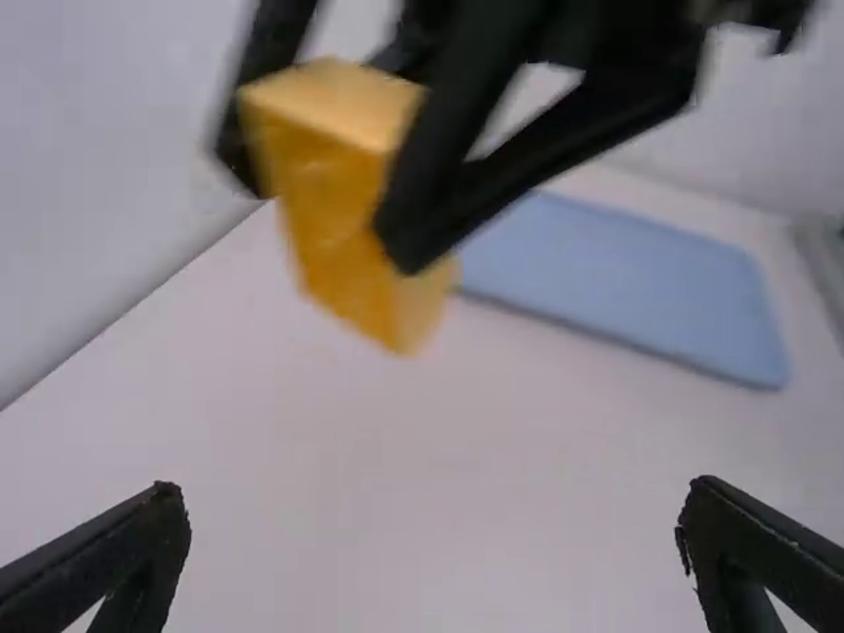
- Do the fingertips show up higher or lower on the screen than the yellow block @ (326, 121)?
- Lower.
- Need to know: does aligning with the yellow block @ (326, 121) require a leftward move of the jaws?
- Yes.
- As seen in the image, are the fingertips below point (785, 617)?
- No.
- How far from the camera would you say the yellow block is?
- About 81 mm.
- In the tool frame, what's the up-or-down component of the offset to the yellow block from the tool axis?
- Up 65 mm.
